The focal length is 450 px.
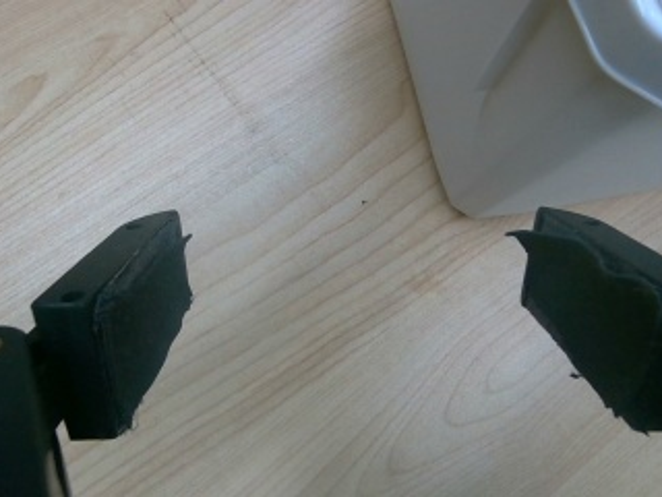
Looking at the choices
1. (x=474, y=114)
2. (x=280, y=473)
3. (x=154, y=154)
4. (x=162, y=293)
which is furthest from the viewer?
(x=154, y=154)

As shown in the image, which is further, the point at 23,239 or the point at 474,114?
the point at 23,239

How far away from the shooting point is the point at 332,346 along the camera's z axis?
183mm

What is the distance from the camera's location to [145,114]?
0.20m

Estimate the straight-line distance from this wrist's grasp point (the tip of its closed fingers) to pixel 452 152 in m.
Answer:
0.08

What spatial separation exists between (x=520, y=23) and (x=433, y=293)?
110 mm

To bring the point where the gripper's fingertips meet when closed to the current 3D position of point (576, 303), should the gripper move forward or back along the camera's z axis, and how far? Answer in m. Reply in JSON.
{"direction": "back", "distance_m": 0.019}

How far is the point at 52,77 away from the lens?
19.6 centimetres

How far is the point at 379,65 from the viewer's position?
0.681ft

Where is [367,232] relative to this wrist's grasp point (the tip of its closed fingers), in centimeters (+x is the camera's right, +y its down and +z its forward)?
(1.2, -0.2, 8.5)

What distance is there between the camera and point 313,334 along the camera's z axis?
7.22 inches

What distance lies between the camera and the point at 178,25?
205mm

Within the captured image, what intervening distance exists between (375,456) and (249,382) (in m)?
0.06

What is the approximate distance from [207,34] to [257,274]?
11.4 centimetres

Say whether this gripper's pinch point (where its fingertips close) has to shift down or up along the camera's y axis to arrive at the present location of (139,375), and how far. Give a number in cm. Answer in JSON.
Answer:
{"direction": "down", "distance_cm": 2.8}

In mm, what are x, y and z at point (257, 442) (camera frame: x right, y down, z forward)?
(-29, 75, 174)

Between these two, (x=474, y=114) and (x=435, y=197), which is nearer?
(x=474, y=114)

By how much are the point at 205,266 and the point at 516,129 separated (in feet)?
0.41

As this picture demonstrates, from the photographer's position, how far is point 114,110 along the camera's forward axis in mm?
195

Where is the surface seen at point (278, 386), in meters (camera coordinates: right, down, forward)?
(-0.021, 0.055, 0.179)

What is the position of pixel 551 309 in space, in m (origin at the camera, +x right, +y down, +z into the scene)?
(0.048, 0.013, 0.097)

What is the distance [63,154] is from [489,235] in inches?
7.36

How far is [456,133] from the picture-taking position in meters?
0.16

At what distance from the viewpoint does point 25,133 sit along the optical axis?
19.1 cm

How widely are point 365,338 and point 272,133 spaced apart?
0.10 meters

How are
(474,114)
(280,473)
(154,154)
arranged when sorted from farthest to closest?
(154,154), (280,473), (474,114)

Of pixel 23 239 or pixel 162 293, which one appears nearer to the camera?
pixel 162 293
